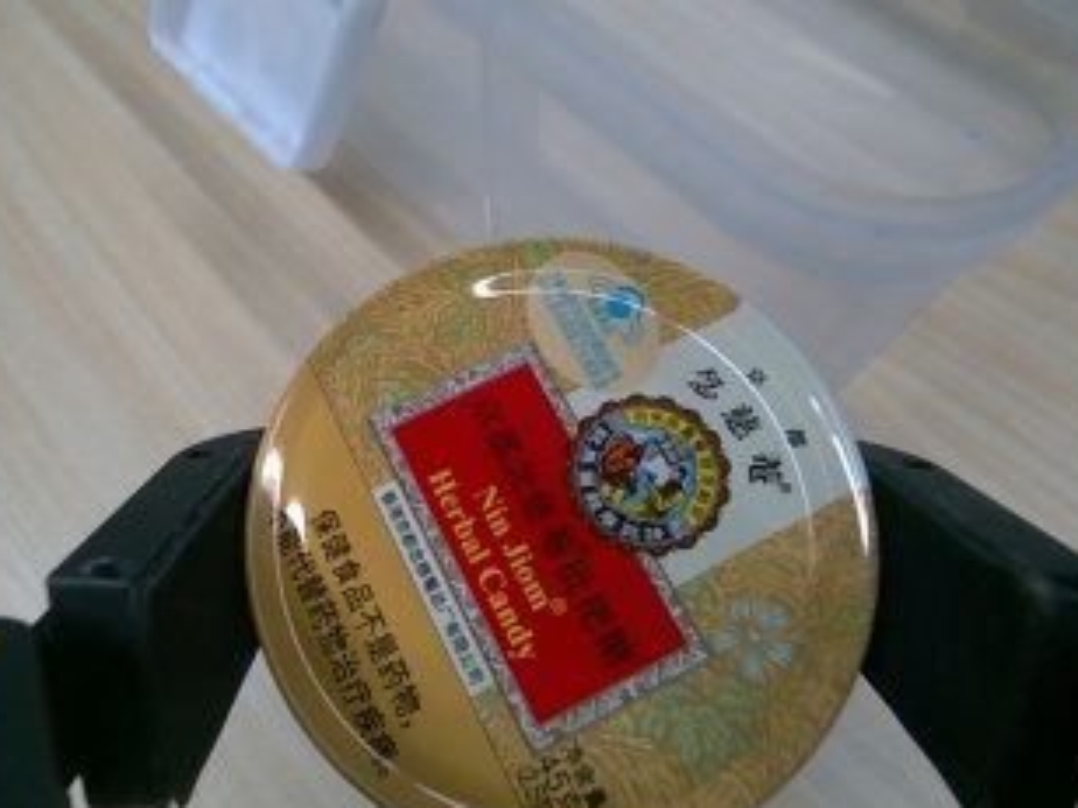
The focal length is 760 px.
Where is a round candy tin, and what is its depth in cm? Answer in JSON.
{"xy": [565, 533], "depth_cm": 7.3}
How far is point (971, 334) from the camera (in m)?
0.218
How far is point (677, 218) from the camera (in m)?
0.237
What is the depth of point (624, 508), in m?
0.073
